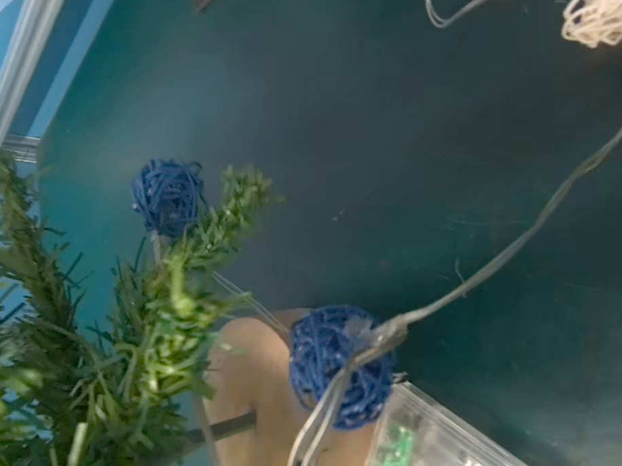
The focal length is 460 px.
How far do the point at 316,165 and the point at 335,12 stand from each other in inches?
3.65

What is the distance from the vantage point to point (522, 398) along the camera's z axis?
0.693ft

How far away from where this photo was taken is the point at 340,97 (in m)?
0.295

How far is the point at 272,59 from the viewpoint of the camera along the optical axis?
0.344 m

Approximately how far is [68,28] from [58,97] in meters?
0.149

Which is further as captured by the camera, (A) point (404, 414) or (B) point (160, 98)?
(B) point (160, 98)

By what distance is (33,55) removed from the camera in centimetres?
59.4

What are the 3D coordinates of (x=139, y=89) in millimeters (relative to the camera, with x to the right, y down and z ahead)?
(-195, -152, 504)

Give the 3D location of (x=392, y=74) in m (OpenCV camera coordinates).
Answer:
(0.045, -0.085, 0.270)

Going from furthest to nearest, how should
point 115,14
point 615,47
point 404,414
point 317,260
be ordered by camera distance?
point 115,14
point 317,260
point 404,414
point 615,47

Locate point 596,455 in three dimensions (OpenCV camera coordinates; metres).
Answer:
(0.112, 0.083, 0.191)

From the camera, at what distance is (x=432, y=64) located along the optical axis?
9.96 inches

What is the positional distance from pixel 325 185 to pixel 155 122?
259 mm

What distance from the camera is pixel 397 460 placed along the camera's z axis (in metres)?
0.240

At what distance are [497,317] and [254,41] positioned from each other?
261mm

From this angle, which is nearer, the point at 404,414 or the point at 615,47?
the point at 615,47

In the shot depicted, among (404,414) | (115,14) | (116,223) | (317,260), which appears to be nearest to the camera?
(404,414)

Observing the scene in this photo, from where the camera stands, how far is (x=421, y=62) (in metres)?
0.258

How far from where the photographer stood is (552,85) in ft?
0.696

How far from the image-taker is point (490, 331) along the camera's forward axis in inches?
8.75

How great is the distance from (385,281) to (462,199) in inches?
2.35

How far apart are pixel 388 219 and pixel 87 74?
0.554 m

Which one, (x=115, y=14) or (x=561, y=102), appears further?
(x=115, y=14)
